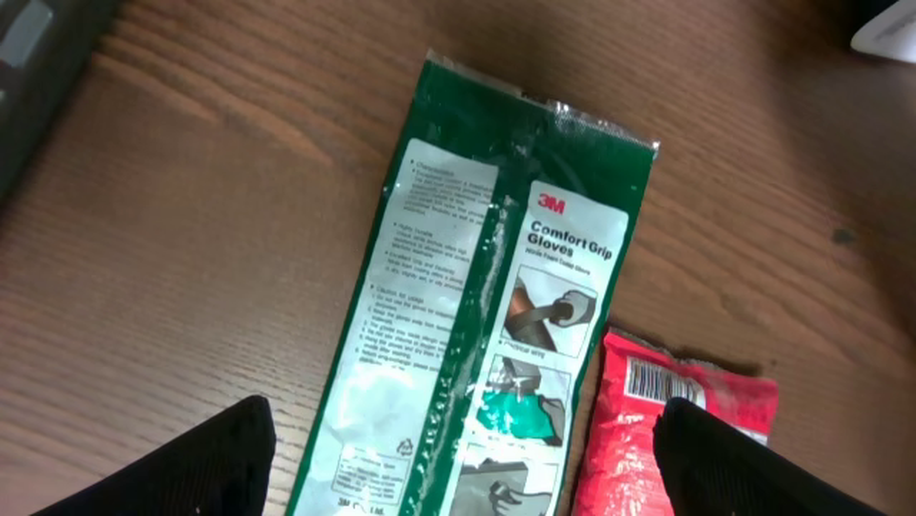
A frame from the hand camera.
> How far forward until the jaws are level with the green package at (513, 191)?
16.7 cm.
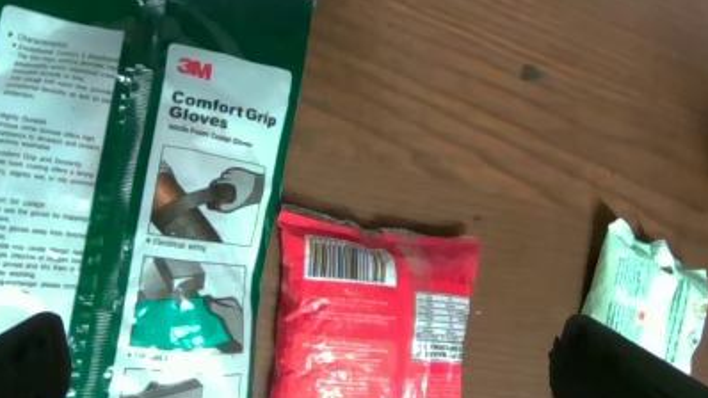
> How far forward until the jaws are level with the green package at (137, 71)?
16.9 cm.
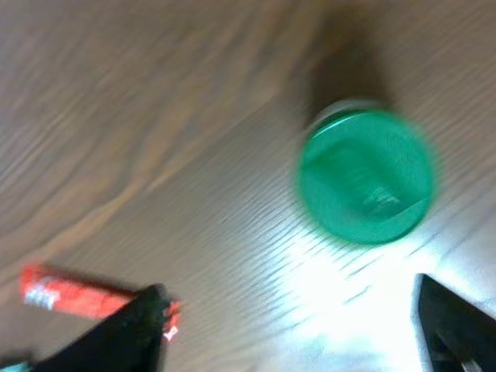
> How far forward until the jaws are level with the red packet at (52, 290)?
17.1 cm.
